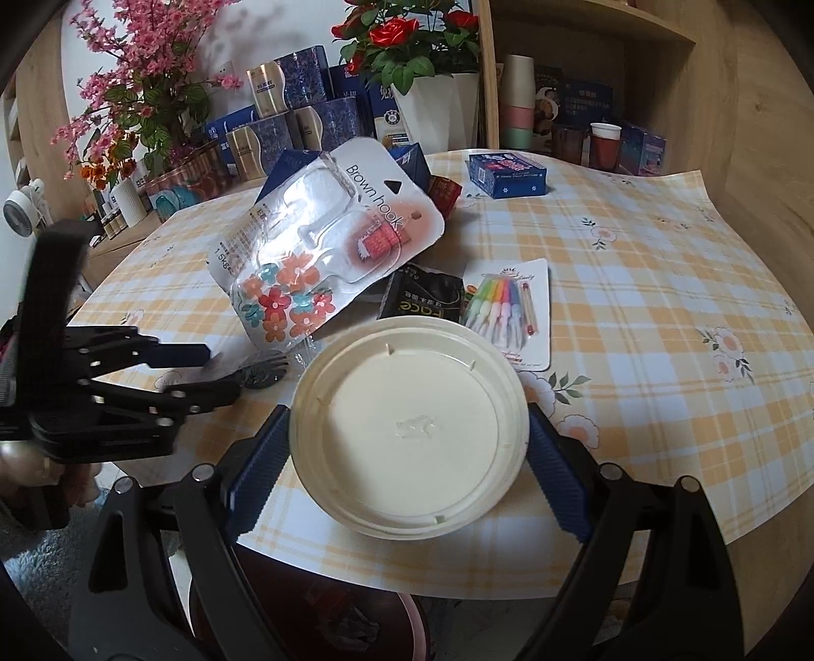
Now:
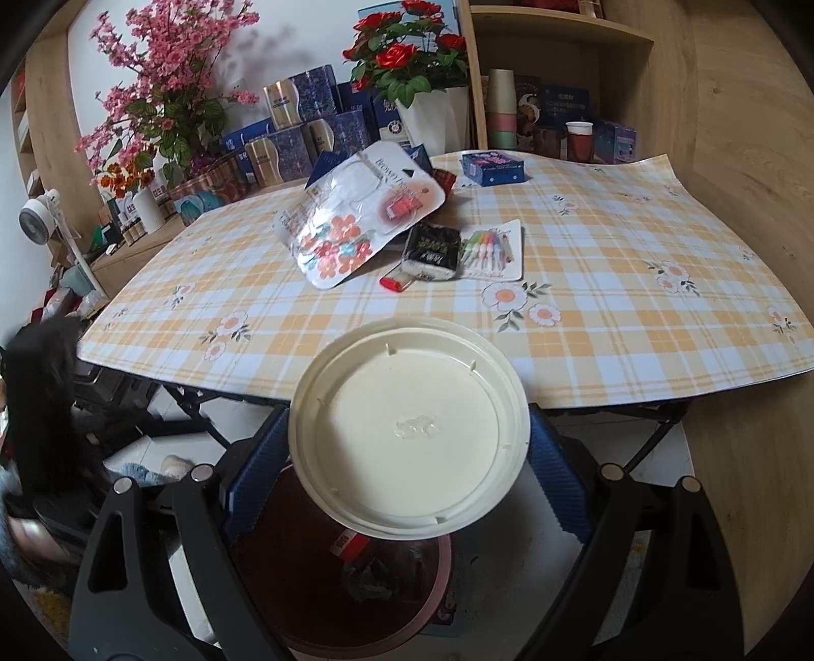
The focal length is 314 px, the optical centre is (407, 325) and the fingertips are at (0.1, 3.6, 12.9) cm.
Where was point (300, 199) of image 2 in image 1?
[242, 224]
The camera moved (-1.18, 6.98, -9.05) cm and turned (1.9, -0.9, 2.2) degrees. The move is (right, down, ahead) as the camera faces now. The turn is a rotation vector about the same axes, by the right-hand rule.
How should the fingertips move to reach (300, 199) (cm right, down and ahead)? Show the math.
In image 1: (242, 224)
Lens distortion: too large to triangulate
Depth: about 30.2 cm
Right of the camera: about -11.4 cm
Down from the camera: about -13.5 cm
From the fingertips = (right, down, depth) - fingertips = (-11.4, -13.5, 30.2) - (0.1, 3.6, 12.9) = (-11.5, -17.1, 17.3) cm
Between the fingers? no
